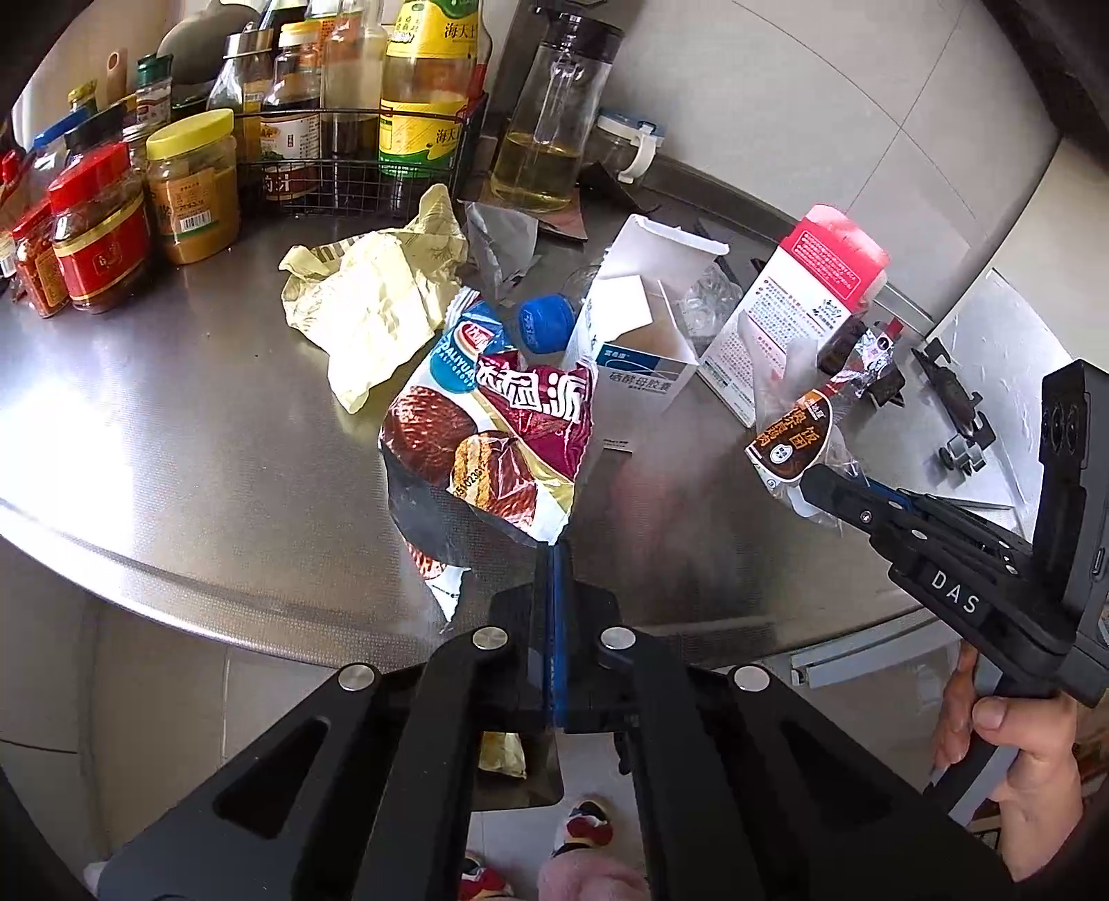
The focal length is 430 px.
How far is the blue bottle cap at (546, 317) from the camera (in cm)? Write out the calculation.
Actual size ≈ 3.0 cm
Opposite edges: (541, 296), (555, 352)
Size in pixels = sqrt((555 - 541)^2 + (352 - 296)^2) = 58 px
Depth = focal length * actual size / size in pixels = 430 * 3.0 / 58 = 22.2 cm
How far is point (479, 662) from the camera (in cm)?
7.0
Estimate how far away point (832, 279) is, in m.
0.183
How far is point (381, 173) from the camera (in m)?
0.259
